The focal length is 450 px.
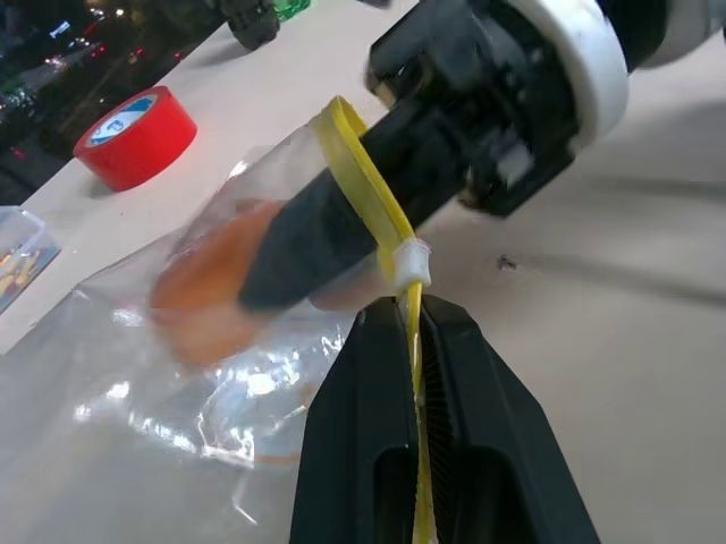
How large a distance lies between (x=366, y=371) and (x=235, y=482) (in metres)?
0.13

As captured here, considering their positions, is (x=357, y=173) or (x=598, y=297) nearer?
(x=357, y=173)

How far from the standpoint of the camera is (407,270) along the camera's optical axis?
95 mm

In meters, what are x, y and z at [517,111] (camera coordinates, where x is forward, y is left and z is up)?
(0.108, -0.037, 0.040)

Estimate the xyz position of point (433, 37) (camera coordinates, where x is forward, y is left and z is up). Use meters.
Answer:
(0.110, -0.017, 0.060)

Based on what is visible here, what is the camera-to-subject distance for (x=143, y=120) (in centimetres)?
39.4

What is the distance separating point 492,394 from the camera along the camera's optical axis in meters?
0.07

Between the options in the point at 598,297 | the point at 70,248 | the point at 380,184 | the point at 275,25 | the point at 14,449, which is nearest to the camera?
the point at 380,184

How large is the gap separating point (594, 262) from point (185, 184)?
12.67 inches

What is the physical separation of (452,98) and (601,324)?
89mm

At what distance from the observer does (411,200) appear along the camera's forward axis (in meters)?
0.12

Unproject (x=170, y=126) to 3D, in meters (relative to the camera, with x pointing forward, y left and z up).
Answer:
(0.412, 0.180, 0.140)

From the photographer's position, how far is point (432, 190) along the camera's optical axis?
0.12 metres

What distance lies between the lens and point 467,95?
0.11m

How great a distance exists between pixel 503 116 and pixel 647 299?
82 mm

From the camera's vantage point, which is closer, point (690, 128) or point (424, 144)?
point (424, 144)

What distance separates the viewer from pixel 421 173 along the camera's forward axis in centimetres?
11.9

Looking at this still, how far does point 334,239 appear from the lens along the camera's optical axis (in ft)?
0.42

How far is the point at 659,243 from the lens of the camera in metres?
0.15

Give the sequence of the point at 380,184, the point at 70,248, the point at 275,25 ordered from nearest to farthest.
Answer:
the point at 380,184
the point at 70,248
the point at 275,25

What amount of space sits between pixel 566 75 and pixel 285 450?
15.0 centimetres

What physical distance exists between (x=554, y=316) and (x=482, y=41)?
0.305 ft

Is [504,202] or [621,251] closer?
[504,202]
